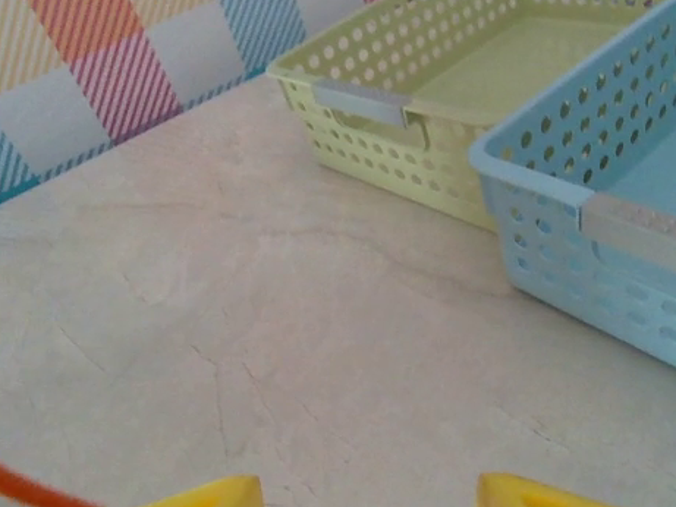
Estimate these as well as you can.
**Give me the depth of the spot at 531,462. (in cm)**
22.2 centimetres

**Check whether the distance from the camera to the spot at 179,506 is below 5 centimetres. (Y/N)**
N

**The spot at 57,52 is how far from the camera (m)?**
0.592 metres

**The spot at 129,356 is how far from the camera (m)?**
0.341 metres

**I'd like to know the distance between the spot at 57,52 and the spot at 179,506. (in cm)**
62.1 centimetres

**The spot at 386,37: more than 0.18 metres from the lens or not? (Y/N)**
Y

